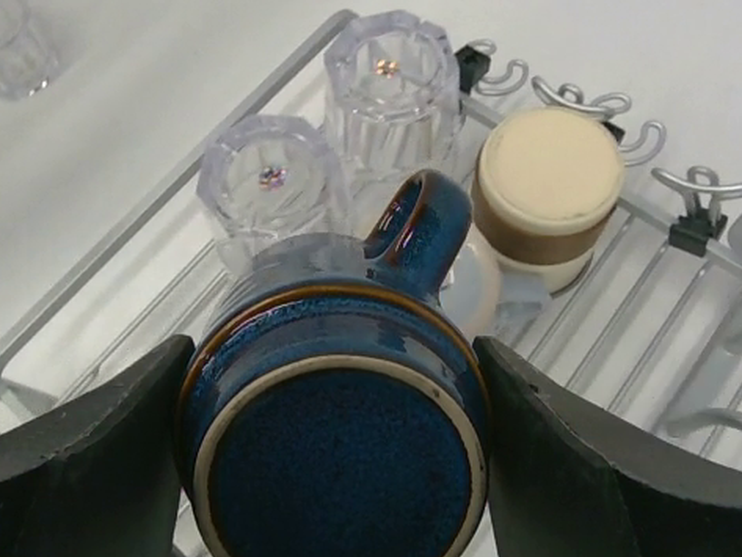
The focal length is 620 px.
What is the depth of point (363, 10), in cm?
49.4
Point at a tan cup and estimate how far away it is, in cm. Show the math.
Pixel: (549, 173)
Endpoints: (506, 267), (578, 113)
Size in the image = √((578 - 506)² + (267 - 113)²) = 170 px
True size ≈ 7.9 cm
Distance = focal length × true size / size in the image = 620 × 7.9 / 170 = 28.8 cm
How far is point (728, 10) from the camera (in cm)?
46.5
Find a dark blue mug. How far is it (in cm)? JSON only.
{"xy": [333, 405], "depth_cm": 9.9}
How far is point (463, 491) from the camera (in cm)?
10.3
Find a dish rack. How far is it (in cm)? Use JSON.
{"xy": [672, 334], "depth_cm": 36.9}
